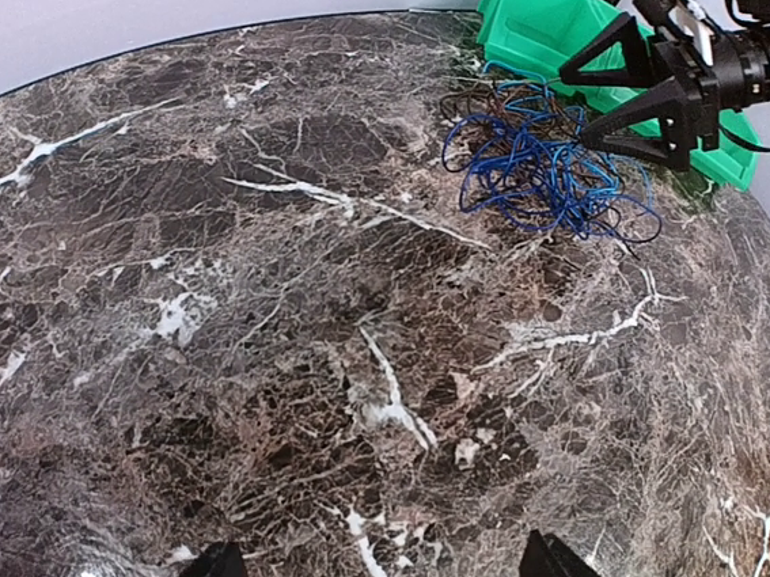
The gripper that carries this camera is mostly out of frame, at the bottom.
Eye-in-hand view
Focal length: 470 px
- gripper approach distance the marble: 14.0 cm
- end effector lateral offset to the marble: left: 7.0 cm
